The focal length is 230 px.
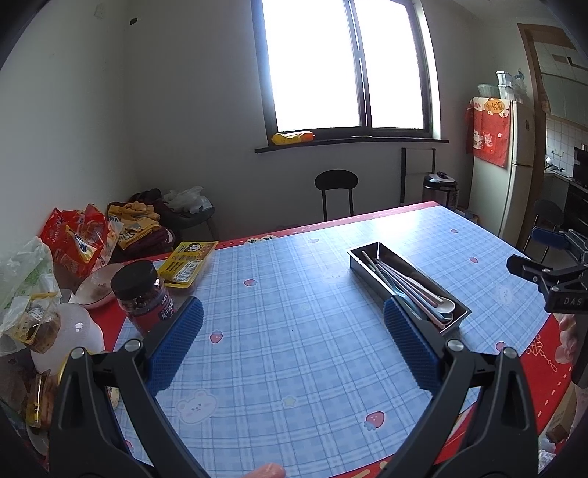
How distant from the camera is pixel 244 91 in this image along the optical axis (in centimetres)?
109.9

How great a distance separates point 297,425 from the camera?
21.4cm

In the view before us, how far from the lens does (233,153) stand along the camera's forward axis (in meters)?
1.229

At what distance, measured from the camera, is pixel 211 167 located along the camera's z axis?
122.9 cm

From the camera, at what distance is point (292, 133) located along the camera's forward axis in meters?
1.320

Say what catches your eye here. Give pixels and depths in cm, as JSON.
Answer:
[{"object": "tray", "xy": [371, 274], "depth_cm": 41.2}]

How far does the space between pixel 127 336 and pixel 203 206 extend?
81.8 cm

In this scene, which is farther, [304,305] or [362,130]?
[362,130]

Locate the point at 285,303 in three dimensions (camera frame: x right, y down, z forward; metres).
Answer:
(-0.017, 0.131, 0.426)

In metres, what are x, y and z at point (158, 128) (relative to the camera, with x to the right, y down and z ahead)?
(-0.797, -0.628, 1.046)

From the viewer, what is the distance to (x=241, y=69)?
1033mm

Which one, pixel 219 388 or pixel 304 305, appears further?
pixel 304 305

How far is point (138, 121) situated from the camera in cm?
98.5

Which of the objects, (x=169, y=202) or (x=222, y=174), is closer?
(x=169, y=202)

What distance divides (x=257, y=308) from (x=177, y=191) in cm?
98.0

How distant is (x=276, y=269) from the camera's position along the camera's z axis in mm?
533

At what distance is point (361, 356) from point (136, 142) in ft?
4.872

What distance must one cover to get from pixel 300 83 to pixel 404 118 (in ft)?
2.948
